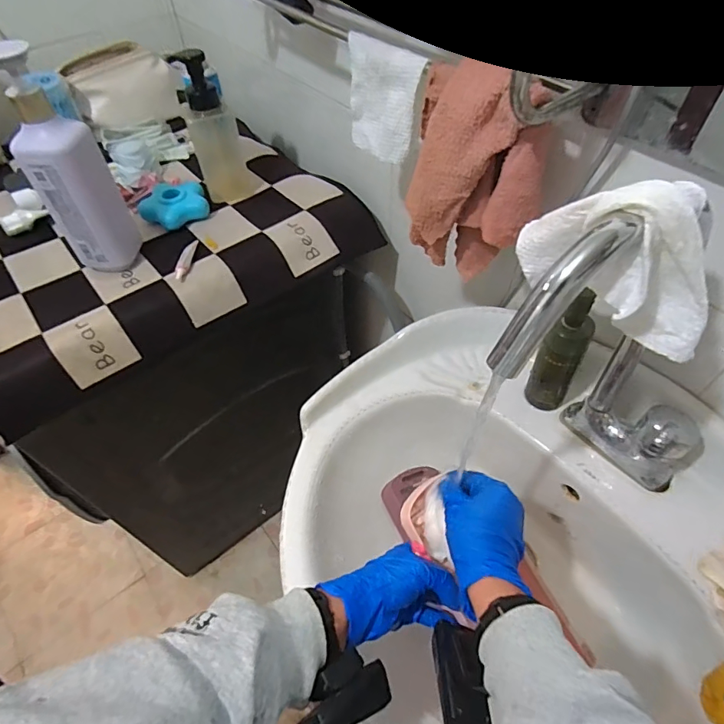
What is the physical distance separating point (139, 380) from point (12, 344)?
0.495 feet

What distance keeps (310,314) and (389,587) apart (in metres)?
0.536

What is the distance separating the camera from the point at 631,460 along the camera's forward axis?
49.2 cm

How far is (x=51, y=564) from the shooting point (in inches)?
46.69

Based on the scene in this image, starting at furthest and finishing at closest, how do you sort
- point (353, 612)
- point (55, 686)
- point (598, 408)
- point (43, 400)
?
1. point (43, 400)
2. point (598, 408)
3. point (353, 612)
4. point (55, 686)

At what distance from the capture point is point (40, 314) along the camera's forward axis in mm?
589

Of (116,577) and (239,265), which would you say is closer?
(239,265)

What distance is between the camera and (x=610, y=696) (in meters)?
0.253

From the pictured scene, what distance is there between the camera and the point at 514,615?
1.022 ft

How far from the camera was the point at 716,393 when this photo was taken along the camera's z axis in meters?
0.467

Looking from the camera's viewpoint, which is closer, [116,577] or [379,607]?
[379,607]

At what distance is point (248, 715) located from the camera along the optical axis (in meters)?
0.276

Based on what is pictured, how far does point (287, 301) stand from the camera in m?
0.766

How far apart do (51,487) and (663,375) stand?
929 mm

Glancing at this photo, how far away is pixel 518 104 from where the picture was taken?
1.126 ft

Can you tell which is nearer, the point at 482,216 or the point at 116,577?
the point at 482,216

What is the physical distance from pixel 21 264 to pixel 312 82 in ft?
1.803

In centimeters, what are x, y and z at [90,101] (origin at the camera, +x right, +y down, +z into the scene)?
(-48.1, -46.2, 81.0)

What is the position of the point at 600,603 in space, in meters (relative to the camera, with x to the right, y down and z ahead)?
(0.275, 0.279, 0.527)

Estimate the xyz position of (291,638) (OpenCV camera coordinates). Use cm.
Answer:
(-5.1, 20.0, 33.0)

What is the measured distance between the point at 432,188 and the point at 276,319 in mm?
411

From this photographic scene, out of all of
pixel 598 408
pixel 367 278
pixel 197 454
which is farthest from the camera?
pixel 197 454

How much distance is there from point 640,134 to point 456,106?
6.23 inches
